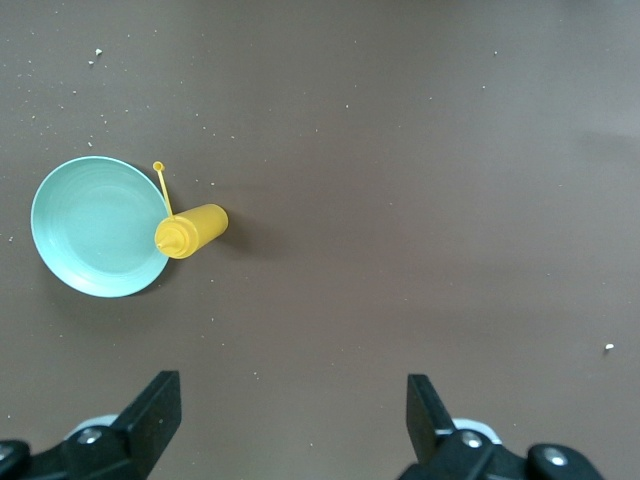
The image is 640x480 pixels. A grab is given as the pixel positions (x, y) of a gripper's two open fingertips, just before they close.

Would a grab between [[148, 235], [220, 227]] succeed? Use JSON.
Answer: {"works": true}

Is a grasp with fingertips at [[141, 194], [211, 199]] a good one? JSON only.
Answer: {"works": false, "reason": "misses"}

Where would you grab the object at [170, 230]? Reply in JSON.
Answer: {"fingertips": [[170, 206], [198, 260]]}

